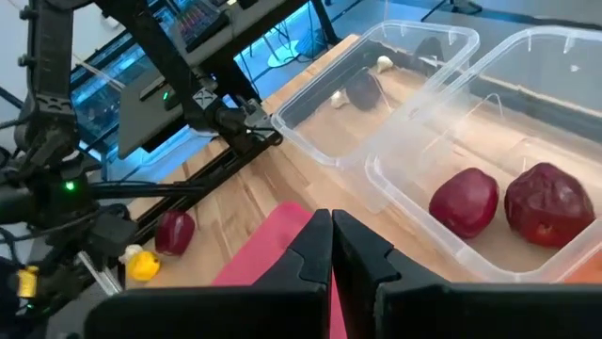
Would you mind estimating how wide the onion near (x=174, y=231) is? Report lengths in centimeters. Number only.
6.3
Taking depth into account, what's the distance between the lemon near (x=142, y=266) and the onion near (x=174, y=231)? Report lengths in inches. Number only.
3.8
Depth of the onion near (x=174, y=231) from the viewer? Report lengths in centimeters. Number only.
56.9
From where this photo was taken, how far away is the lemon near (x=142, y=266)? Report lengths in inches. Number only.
22.8
